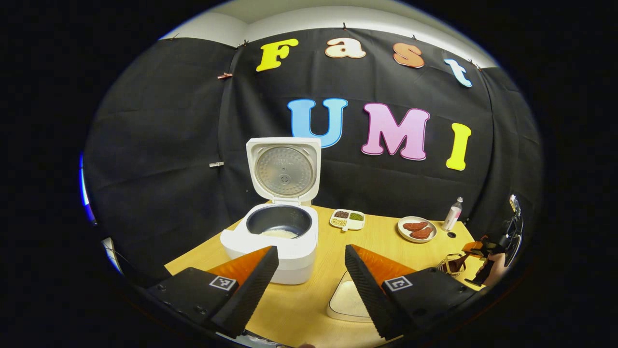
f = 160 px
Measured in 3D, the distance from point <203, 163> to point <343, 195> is 0.906 metres.
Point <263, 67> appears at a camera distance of 0.751 metres.
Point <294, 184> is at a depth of 0.528 metres.
